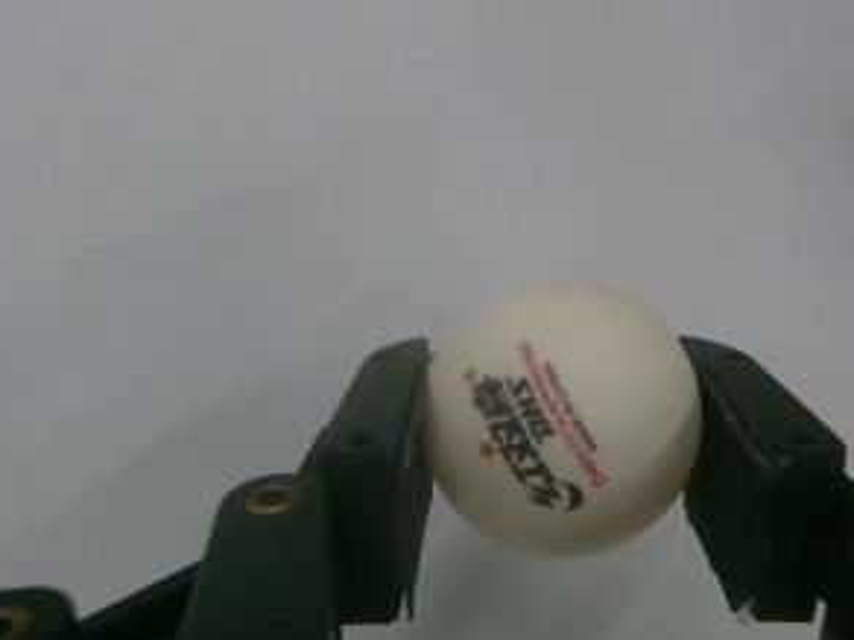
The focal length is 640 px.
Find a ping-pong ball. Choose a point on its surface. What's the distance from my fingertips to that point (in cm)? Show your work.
Where the fingertips would meet: pixel (545, 393), depth ≈ 11.4 cm
Ping-pong ball: pixel (562, 428), depth ≈ 6.9 cm
Ahead = object depth - fingertip depth = 6.9 - 11.4 = -4.5 cm
Right of the fingertips ≈ -0.2 cm
Down from the fingertips ≈ 0.1 cm
Total distance = √(ahead² + right² + down²) = √((-4.5)² + (-0.2)² + 0.1²) = 4.5 cm
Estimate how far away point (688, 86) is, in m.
0.249
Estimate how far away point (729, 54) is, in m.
0.267
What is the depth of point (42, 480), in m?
0.133
